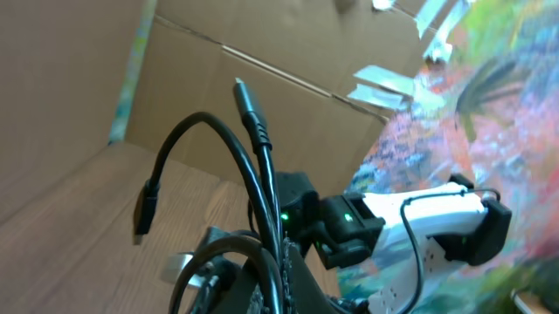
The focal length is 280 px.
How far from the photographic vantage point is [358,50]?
87.4 centimetres

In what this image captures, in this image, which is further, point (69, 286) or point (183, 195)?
point (183, 195)

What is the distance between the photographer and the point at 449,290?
1.353m

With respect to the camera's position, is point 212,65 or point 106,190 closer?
point 106,190

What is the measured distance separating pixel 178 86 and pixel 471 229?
33.76 inches

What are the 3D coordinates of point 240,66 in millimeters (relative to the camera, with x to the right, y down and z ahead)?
(-124, -284, 889)

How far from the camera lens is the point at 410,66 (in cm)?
89.9

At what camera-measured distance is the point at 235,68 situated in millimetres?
891

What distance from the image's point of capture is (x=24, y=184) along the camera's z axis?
59.3 cm

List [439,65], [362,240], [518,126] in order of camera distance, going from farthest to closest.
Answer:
[518,126]
[439,65]
[362,240]

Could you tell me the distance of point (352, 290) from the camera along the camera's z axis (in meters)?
1.326

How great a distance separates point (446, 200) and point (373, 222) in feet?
0.486

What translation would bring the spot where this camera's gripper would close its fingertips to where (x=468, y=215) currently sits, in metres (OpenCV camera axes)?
(0.272, 0.050, 0.311)

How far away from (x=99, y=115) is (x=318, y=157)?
27.44 inches

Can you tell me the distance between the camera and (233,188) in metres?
1.023

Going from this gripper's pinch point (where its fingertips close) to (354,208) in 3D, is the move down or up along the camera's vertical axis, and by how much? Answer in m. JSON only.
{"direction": "down", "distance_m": 0.031}

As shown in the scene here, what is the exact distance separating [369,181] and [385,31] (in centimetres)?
52.9

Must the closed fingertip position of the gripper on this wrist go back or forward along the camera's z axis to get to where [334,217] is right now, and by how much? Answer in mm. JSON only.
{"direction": "forward", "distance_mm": 248}

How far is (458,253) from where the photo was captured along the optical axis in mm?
444

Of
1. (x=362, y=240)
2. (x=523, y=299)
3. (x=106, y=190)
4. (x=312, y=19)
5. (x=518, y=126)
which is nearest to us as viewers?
(x=362, y=240)

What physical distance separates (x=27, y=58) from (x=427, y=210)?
0.675 metres

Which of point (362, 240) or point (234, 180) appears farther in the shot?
point (234, 180)

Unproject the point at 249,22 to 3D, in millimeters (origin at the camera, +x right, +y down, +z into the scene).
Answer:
(-92, -400, 836)

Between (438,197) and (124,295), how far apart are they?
589 millimetres

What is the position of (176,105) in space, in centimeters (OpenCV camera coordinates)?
(-34.4, -17.1, 94.2)

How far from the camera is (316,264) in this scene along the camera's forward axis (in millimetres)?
866

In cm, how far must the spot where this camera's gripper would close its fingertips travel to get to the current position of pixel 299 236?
23.7
